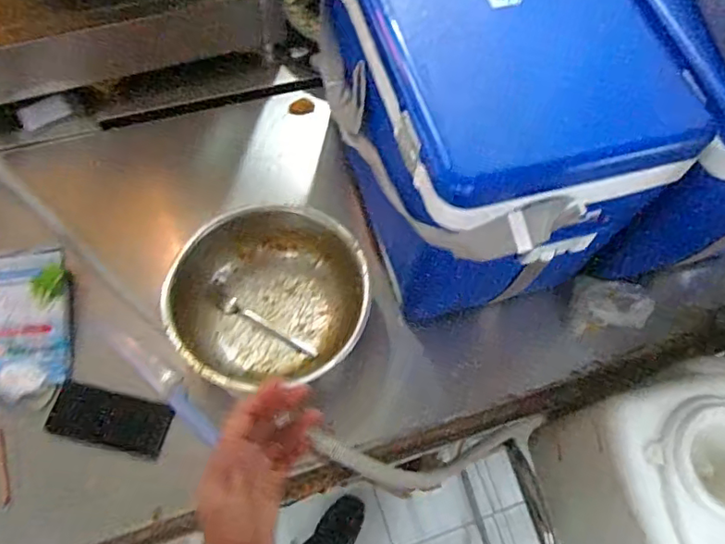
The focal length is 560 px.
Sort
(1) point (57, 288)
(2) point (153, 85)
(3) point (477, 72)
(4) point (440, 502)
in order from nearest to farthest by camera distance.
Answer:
(3) point (477, 72), (1) point (57, 288), (2) point (153, 85), (4) point (440, 502)

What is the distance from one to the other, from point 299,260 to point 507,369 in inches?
14.85

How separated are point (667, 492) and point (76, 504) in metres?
0.771

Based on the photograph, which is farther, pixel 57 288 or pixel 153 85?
pixel 153 85

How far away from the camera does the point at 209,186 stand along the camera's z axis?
3.603 ft

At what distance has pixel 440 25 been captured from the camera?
61.4 centimetres

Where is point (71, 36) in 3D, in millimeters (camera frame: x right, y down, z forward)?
(-459, -371, 883)

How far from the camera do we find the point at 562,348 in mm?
887

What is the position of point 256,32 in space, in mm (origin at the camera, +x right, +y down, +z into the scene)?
(-190, -429, 1004)

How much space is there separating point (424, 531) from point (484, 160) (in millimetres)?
1178

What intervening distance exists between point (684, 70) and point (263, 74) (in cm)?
70.4

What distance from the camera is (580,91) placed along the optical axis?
1.966 feet

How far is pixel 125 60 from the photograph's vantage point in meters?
0.945

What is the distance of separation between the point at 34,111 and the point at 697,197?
3.333 feet

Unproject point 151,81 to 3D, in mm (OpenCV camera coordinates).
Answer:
(-371, -334, 983)

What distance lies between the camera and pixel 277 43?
1.026m

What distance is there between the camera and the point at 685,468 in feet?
2.355

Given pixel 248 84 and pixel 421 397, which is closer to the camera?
pixel 421 397

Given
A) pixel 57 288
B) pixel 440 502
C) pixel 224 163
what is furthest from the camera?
pixel 440 502

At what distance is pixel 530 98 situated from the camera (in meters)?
0.593

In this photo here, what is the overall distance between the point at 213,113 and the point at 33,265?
0.428 metres

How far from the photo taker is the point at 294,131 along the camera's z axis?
3.323 ft

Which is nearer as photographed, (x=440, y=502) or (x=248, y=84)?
(x=248, y=84)
